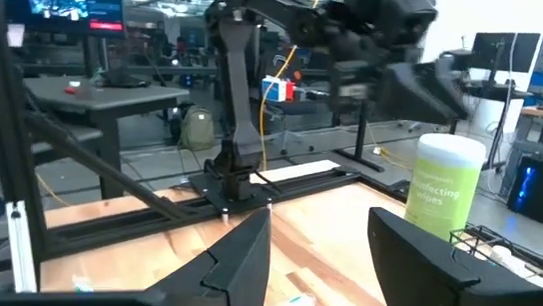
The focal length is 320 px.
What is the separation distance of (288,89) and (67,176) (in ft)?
6.399

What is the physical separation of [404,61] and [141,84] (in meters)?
1.200

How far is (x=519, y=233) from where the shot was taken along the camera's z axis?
2.224 meters

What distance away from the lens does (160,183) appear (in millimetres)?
2810

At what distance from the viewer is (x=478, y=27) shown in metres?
4.200

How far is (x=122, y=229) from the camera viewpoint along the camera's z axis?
59.7 centimetres

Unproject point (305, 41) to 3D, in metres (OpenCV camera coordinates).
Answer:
(0.048, -0.153, 0.448)

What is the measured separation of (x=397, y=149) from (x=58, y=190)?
11.847 feet

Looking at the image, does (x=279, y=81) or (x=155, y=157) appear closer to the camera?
(x=279, y=81)

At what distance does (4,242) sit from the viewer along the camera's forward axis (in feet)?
1.733

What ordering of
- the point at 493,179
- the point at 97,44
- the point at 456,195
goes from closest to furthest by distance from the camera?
the point at 456,195 < the point at 97,44 < the point at 493,179

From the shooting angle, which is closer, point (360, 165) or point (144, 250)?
point (144, 250)

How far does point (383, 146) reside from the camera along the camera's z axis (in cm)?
417.9

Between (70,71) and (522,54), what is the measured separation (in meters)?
4.373

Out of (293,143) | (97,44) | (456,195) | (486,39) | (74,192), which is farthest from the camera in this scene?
(293,143)

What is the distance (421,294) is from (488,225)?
2.821 m

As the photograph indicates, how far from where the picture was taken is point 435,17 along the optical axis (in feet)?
1.094

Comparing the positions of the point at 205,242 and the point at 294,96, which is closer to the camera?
the point at 205,242

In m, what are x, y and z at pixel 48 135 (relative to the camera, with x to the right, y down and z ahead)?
(-0.323, -0.025, 0.491)

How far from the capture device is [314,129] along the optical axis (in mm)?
4598

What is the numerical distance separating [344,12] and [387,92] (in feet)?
0.462

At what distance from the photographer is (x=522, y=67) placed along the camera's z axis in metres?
2.724

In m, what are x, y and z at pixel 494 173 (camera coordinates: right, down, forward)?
(2.416, 0.221, 3.314)
